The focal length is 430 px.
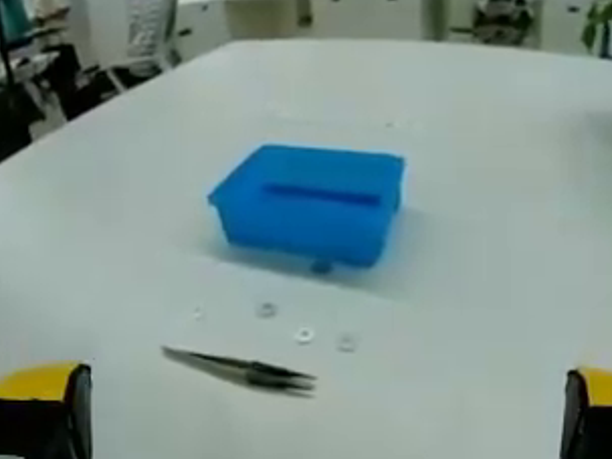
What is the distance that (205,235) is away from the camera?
44.4 centimetres

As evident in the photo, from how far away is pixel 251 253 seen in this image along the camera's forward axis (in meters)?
0.412

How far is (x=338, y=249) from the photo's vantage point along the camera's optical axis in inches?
14.98

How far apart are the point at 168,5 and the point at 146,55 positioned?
318 mm

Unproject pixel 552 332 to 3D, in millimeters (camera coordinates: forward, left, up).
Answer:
(286, -187, -86)

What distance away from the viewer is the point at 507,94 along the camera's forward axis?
2.204ft

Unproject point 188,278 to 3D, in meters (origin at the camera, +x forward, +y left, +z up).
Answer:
(0.392, 0.110, -0.048)

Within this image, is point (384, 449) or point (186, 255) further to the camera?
point (186, 255)

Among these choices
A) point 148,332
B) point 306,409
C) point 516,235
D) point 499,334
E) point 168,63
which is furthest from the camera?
point 168,63

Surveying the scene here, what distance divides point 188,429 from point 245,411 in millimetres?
42

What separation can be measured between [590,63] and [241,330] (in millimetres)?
984

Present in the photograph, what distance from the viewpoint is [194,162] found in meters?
0.587

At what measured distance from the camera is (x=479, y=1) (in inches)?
154.23

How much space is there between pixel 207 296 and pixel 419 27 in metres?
2.697

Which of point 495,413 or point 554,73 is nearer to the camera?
point 495,413

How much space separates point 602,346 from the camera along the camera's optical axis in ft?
0.859

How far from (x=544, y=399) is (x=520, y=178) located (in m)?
0.292

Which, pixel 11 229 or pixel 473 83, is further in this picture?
pixel 473 83

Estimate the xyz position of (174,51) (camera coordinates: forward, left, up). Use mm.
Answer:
(2370, 822, 1065)

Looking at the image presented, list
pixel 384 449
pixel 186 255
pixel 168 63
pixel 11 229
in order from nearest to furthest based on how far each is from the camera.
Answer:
pixel 384 449 → pixel 186 255 → pixel 11 229 → pixel 168 63

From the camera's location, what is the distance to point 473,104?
653mm

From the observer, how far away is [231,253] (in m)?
0.416

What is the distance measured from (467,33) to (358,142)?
4468 millimetres
